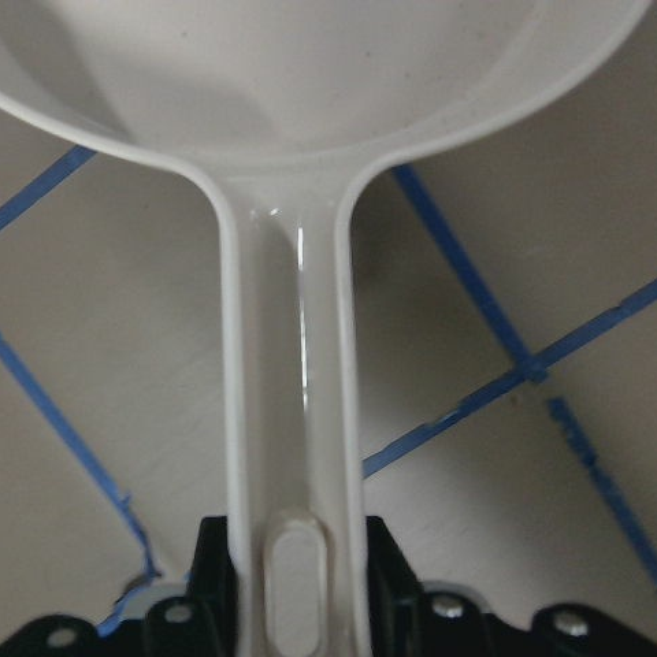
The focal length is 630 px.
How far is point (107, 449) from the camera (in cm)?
36.5
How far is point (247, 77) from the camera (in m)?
0.216
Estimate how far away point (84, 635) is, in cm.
10.3
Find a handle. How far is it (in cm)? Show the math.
Pixel: (297, 534)
Edges: (226, 421), (356, 416)
Span in pixels = sqrt((356 - 226)**2 + (421 - 416)**2) = 130 px
Actual span ~ 2.9 cm
Depth = focal length * actual span / span in pixels = 630 * 2.9 / 130 = 14.1 cm
